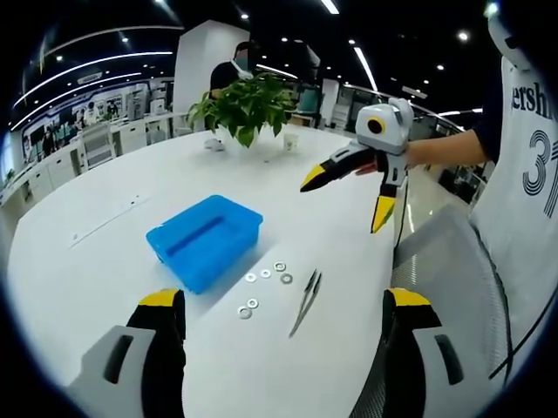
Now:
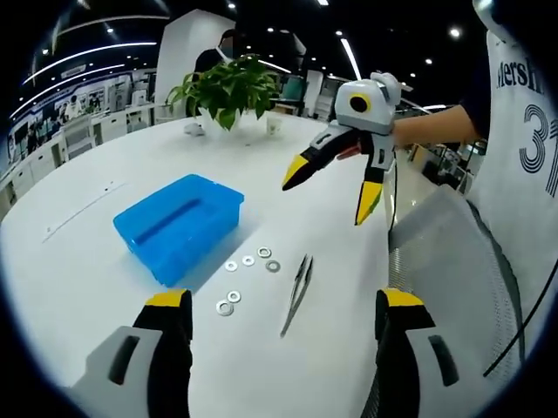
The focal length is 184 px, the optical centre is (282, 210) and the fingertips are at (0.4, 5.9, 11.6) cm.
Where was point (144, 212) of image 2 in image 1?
[173, 228]
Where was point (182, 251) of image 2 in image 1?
[209, 264]
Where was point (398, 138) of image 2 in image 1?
[411, 158]
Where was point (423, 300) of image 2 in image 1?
[429, 300]
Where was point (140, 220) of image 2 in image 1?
[170, 235]
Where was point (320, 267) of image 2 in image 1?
[328, 281]
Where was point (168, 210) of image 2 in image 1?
[195, 226]
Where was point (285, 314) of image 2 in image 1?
[294, 320]
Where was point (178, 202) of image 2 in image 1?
[203, 220]
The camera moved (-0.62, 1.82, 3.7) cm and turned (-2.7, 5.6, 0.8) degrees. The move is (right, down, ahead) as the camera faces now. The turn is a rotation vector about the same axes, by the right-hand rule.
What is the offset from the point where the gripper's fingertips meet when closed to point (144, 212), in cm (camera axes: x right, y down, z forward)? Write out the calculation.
In image 1: (173, 228)
Lens distortion: too large to triangulate
Estimated depth: about 21.6 cm
Right of the camera: about -20.4 cm
Down from the camera: about 0.2 cm
From the fingertips = (right, down, depth) - fingertips = (-20.4, 0.2, 21.6) - (0.4, 5.9, 11.6) = (-20.8, -5.7, 10.0) cm
Would closing now pinch that exact spot? no
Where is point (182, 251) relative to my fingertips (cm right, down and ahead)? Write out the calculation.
In image 1: (209, 264)
Lens distortion: too large to triangulate
Estimated depth: about 17.7 cm
Right of the camera: about -10.9 cm
Down from the camera: about 4.4 cm
From the fingertips = (right, down, depth) - fingertips = (-10.9, 4.4, 17.7) - (0.4, 5.9, 11.6) = (-11.3, -1.5, 6.1) cm
Would closing now pinch that exact spot? no
